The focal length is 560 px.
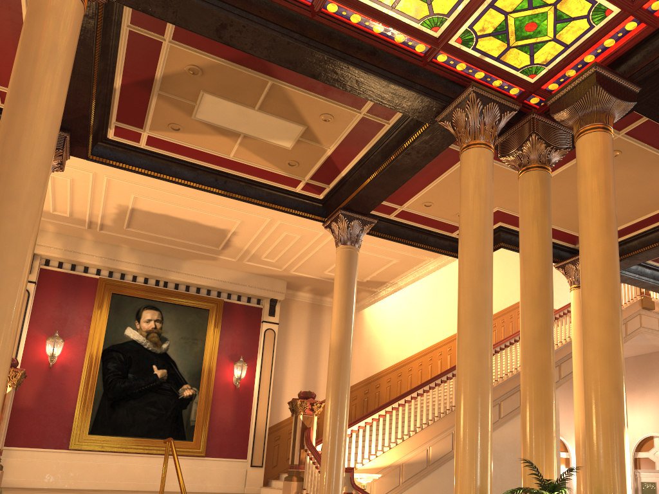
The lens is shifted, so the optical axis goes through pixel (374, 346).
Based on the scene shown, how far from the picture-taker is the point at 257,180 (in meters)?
8.31

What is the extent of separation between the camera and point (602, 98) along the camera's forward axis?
546cm

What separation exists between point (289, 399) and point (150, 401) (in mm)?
3109

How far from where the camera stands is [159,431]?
449 inches

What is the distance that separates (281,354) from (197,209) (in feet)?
14.8

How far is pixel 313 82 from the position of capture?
20.5 feet

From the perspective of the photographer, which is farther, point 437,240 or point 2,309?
point 437,240

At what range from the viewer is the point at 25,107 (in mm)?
3804

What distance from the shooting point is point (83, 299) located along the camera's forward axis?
36.8 feet

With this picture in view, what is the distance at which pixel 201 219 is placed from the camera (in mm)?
9994

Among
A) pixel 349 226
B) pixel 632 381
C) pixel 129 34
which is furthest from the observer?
pixel 632 381

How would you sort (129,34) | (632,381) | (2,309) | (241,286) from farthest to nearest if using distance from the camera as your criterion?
1. (632,381)
2. (241,286)
3. (129,34)
4. (2,309)

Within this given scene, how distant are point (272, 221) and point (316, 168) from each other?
227cm

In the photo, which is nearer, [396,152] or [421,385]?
[396,152]

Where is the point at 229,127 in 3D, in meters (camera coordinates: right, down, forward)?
(-1.87, -2.79, 7.10)

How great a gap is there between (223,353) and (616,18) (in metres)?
9.57

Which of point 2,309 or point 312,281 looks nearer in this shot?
point 2,309

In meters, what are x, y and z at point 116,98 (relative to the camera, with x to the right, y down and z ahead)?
(-3.08, -2.93, 6.60)

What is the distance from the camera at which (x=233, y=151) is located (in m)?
7.62

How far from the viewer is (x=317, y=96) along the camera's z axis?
645 centimetres

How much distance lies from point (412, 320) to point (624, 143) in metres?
8.54

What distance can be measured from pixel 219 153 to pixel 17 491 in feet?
19.7

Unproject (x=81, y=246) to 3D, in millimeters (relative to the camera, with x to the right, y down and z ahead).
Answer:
(-5765, -1964, 10987)
